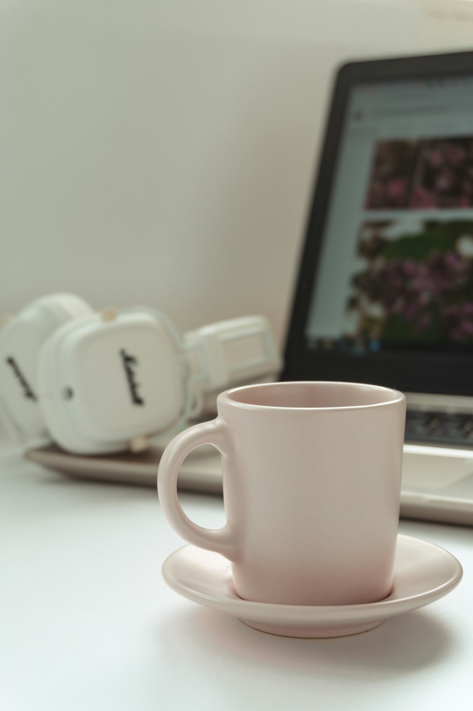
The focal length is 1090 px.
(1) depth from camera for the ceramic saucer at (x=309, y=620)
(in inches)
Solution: 16.1
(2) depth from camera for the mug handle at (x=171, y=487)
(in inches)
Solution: 17.7
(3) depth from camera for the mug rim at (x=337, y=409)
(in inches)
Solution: 16.7
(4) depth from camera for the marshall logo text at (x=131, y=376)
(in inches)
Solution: 26.7
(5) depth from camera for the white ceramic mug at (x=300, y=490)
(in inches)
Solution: 16.9
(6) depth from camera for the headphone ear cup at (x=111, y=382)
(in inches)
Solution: 26.4
